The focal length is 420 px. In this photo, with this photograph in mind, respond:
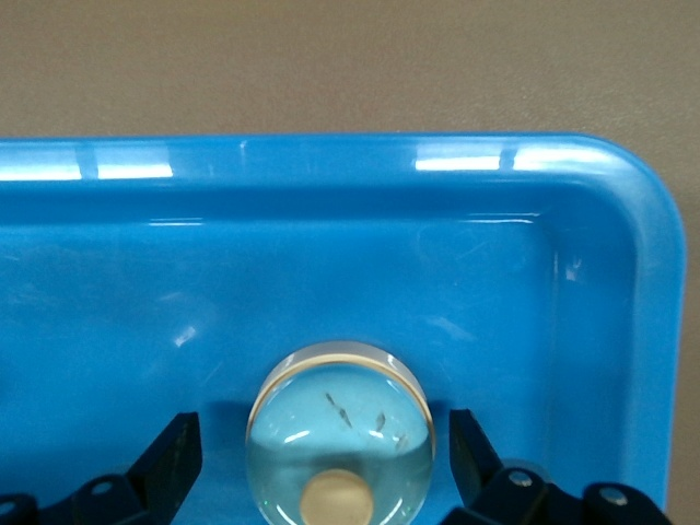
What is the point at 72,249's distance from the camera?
0.478 feet

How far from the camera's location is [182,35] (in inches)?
5.55

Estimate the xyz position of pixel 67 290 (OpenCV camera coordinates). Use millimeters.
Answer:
(-100, 9, 147)

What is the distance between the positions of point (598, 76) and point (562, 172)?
56 mm

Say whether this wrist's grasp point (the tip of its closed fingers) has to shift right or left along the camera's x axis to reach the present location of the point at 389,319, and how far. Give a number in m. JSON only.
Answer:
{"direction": "right", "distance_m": 0.024}

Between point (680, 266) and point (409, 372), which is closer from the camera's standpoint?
point (680, 266)

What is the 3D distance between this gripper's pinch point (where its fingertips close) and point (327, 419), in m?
0.045

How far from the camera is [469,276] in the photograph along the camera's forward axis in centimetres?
14.7

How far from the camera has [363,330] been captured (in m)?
0.150

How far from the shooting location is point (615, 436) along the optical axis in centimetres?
12.9

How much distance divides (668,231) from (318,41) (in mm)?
122

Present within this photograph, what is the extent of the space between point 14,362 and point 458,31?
0.636ft

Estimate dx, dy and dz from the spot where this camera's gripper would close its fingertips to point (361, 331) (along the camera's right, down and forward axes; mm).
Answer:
(14, -36, -14)

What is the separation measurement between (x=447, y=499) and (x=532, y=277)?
8.9 cm

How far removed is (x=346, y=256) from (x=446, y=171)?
0.159ft

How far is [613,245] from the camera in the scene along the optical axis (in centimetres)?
12.5

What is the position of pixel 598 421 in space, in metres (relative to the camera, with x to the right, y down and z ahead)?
(0.079, 0.050, 0.134)

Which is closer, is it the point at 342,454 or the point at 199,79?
the point at 342,454

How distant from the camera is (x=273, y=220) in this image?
144 millimetres

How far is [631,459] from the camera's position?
0.415 feet

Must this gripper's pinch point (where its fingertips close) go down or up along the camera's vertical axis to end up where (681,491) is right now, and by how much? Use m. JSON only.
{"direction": "down", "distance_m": 0.027}

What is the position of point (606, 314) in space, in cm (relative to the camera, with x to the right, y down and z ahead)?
(7.8, 1.5, 12.9)

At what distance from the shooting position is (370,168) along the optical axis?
0.113 meters

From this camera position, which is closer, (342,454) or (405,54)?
(342,454)

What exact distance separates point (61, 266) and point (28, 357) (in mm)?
36
